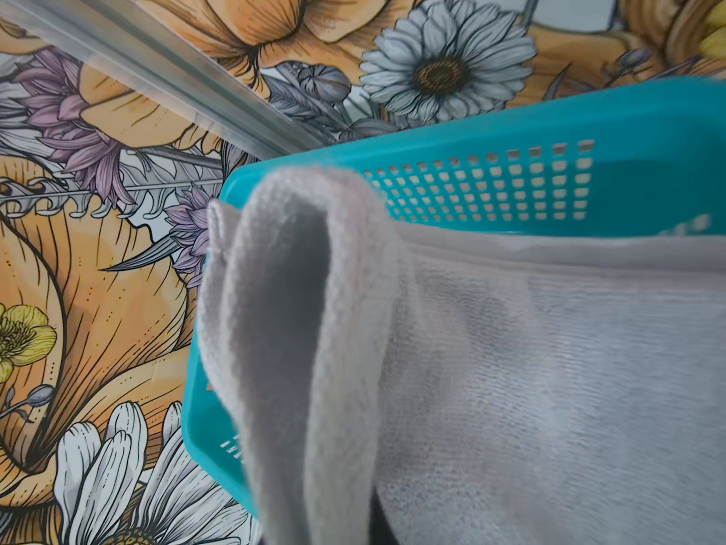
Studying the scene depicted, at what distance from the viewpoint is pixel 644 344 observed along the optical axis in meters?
0.137

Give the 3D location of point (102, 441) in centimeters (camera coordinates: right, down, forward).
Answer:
(-23.2, 14.1, 25.0)

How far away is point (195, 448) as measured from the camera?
0.269 metres

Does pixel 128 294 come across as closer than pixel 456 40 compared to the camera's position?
No

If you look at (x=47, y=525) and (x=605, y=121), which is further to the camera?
(x=47, y=525)

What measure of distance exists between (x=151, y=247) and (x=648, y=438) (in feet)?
1.106

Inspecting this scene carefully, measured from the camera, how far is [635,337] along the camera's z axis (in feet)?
0.455

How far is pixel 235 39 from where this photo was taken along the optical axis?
229 millimetres

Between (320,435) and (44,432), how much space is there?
0.292 m

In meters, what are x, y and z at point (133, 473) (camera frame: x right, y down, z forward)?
(-0.222, 0.182, 0.276)

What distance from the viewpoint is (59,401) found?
0.723 ft

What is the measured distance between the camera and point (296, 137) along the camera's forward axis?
35.1 cm

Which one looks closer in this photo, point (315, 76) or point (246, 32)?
point (246, 32)

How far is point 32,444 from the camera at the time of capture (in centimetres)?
21.0

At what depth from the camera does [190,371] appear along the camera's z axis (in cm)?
29.7

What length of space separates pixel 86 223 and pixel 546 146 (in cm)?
32.0

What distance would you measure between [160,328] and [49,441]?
0.109 m
